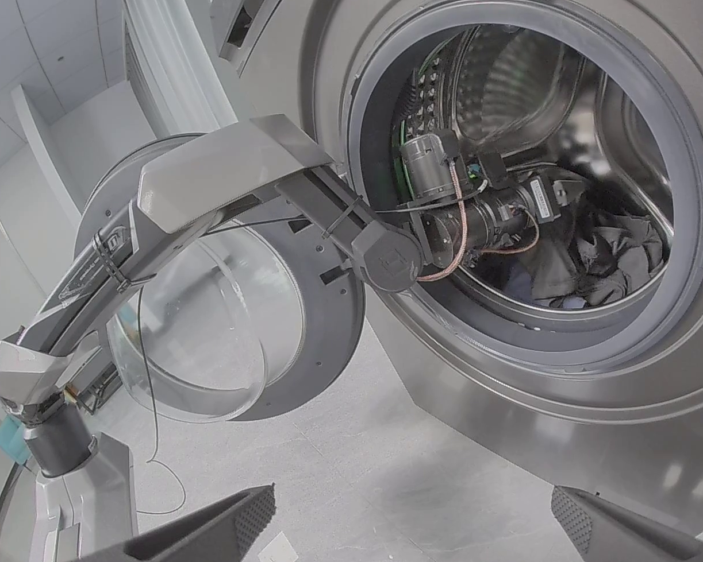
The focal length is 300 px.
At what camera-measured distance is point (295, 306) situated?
1.351ft

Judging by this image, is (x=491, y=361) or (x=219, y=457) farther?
(x=219, y=457)

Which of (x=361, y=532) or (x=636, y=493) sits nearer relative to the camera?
(x=636, y=493)

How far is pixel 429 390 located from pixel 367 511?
286mm

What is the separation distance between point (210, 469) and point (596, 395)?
1.038 m

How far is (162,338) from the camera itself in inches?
16.85

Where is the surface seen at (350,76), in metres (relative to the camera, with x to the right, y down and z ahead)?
(-0.007, -0.186, 0.251)

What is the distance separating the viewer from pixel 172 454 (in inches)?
38.07

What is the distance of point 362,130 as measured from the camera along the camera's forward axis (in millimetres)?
279

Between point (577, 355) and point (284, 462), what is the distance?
0.751m

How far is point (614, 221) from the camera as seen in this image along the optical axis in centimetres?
32.0

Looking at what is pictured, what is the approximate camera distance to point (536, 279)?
324 mm

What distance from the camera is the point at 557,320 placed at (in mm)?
280

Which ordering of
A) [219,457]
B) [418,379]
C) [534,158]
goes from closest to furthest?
1. [534,158]
2. [418,379]
3. [219,457]

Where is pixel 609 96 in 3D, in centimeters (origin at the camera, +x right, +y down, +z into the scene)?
(30.6, -25.6, 26.7)

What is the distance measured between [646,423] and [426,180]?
0.302m

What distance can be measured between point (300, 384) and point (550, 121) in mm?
559

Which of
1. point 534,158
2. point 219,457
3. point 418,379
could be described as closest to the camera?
point 534,158

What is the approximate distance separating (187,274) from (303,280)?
0.510ft

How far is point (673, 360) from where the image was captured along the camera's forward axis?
13.0 centimetres

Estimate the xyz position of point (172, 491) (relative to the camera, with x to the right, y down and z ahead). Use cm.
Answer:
(-62.6, 64.5, 76.8)

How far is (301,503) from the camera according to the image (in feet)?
1.859
